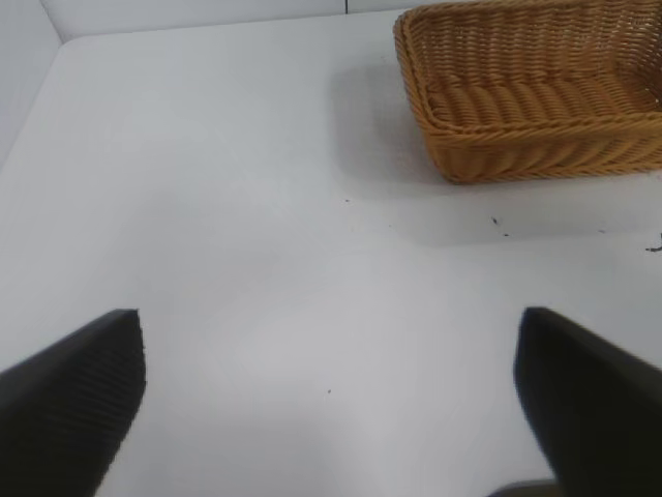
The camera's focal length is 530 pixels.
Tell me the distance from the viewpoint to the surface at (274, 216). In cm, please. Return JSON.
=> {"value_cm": 42.9}
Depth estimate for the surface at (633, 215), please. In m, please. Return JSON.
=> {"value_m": 0.420}
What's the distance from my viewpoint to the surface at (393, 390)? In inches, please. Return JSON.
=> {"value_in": 13.4}
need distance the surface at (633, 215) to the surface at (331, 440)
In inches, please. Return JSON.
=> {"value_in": 11.4}
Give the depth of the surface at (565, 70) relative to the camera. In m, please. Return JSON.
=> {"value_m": 0.515}
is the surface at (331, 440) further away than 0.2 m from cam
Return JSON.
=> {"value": true}
